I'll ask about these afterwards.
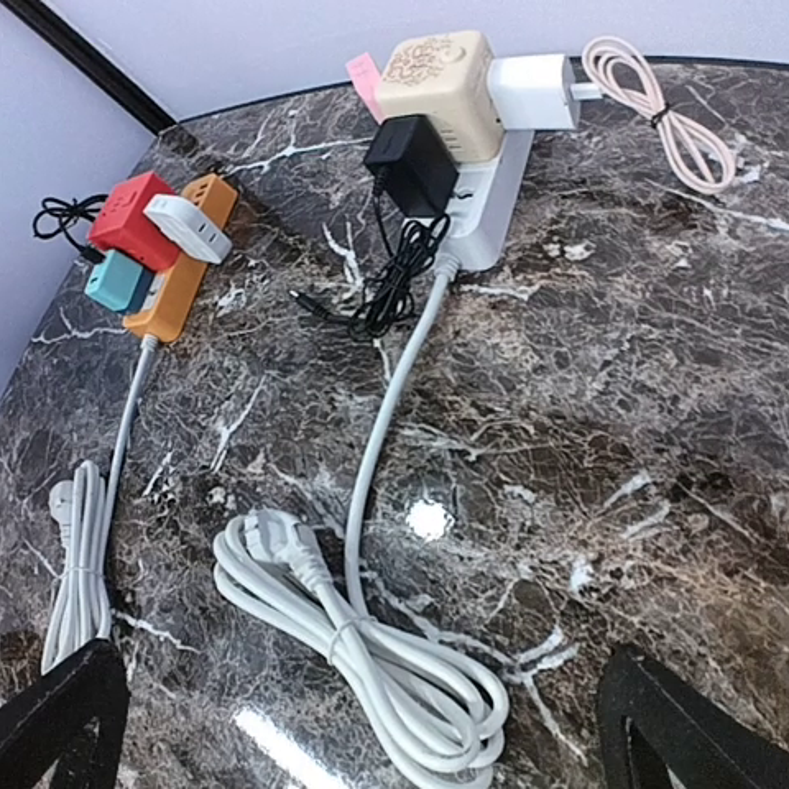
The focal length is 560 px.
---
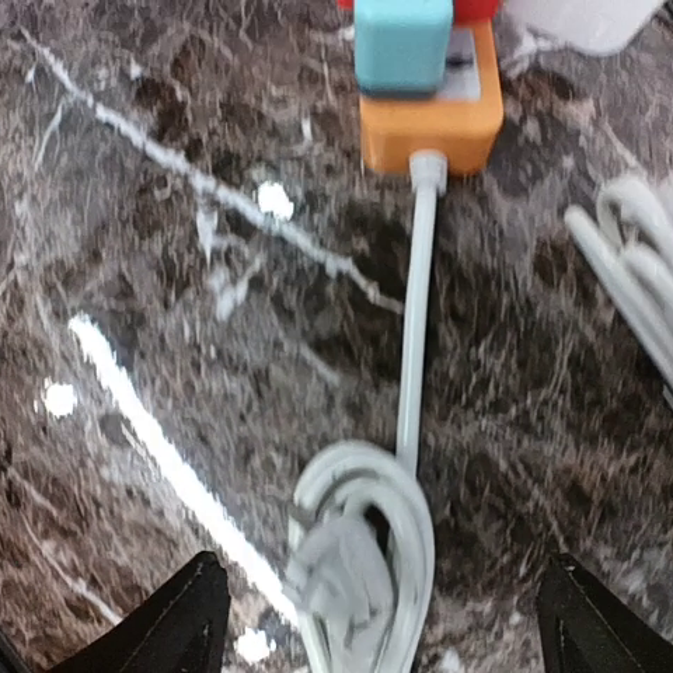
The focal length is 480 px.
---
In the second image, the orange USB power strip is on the right.
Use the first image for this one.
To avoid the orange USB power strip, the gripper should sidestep right.
